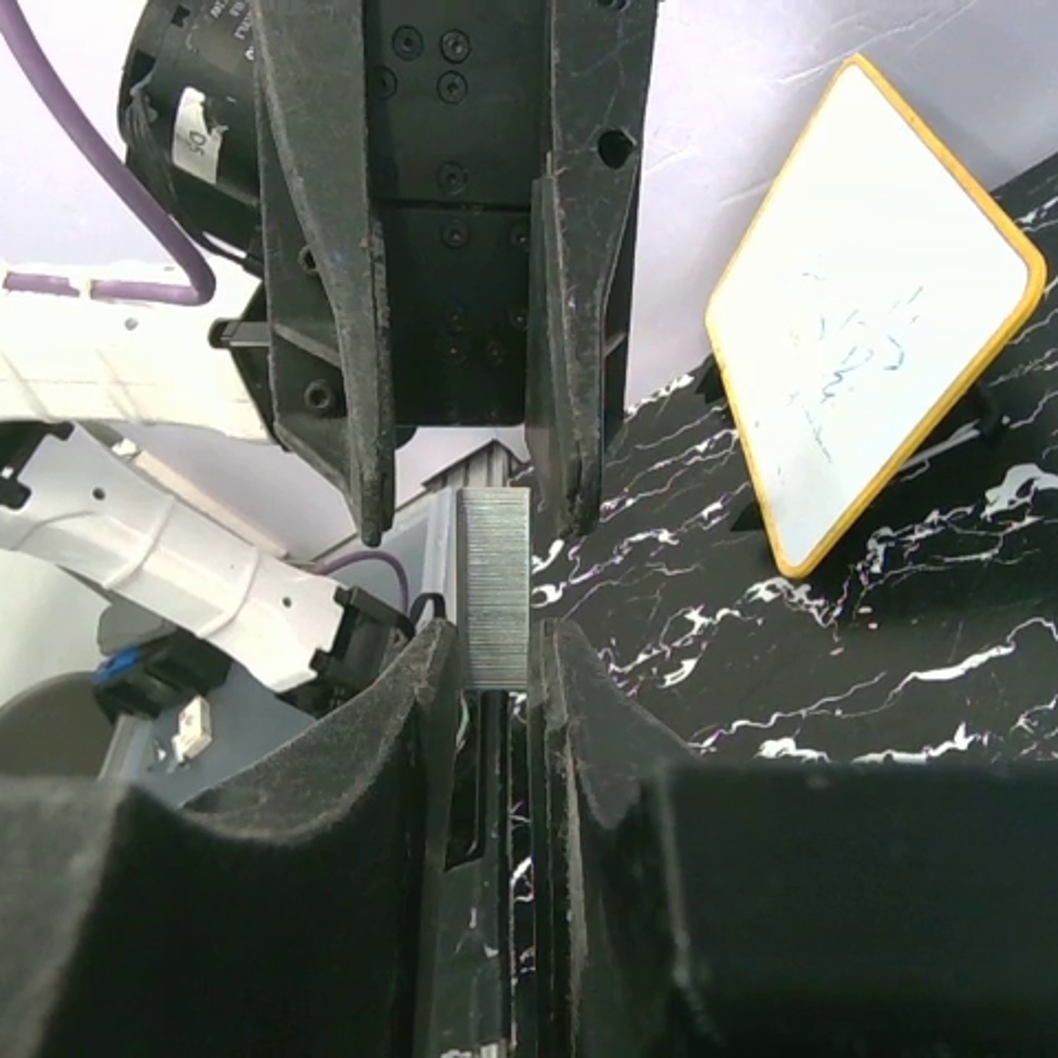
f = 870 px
- true length of the grey ribbed staple strip (mm): 35
- breadth of the grey ribbed staple strip (mm): 13
